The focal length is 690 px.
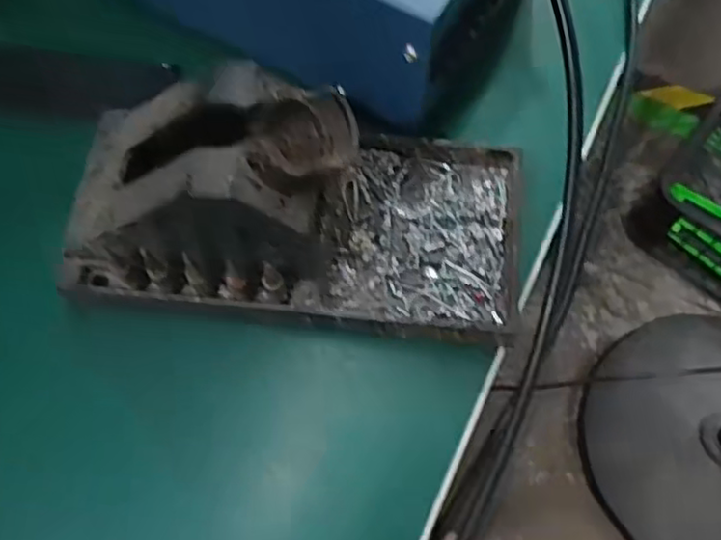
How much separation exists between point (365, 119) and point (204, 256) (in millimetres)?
89

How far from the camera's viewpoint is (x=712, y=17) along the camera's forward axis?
1218 millimetres

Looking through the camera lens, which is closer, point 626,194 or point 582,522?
point 582,522

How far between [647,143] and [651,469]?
0.529 metres

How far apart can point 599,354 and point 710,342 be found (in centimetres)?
14.7

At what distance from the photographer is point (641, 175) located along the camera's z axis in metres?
1.114

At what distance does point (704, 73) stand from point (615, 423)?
67.7 cm

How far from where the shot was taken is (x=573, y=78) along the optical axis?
22.0 cm

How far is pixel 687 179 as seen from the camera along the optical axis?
1.101 meters

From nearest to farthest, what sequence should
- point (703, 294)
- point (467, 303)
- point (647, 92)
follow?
point (467, 303), point (703, 294), point (647, 92)

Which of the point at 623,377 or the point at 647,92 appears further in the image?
the point at 647,92

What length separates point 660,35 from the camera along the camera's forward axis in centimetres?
119.9

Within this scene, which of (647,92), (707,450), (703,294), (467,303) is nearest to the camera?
(467,303)

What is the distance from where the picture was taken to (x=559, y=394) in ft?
3.218

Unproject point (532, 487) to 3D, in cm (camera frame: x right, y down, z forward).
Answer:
(23.8, 30.2, 95.2)

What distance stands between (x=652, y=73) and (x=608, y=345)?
0.509m

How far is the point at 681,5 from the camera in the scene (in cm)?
120.4

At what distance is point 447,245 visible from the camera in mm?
252

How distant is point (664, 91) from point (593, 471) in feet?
2.105

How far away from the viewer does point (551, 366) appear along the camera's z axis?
3.283 ft

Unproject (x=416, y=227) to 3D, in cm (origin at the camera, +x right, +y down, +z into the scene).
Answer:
(2.1, -1.6, 25.5)

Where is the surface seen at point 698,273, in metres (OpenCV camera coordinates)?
(0.510, 0.005, 1.036)

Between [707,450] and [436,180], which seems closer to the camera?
[436,180]
